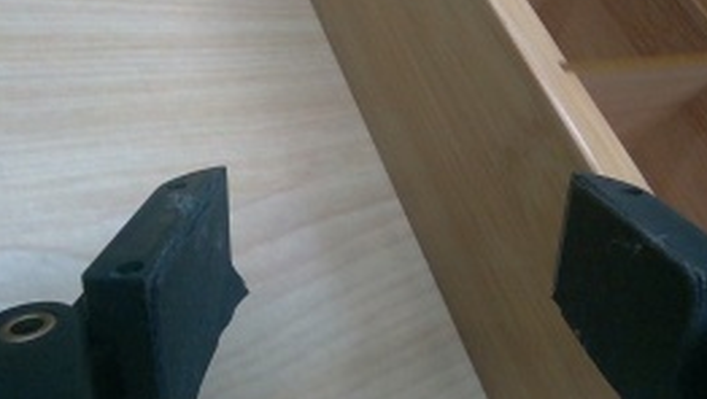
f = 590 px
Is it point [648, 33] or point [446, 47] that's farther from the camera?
The farther one is point [648, 33].
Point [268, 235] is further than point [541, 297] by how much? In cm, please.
3.0 cm behind.
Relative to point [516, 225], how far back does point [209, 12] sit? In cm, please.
by 6.6 cm
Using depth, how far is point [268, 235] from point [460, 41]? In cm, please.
Around 7.8 cm, point to point.
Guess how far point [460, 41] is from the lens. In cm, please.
Looks like 15.6 cm.
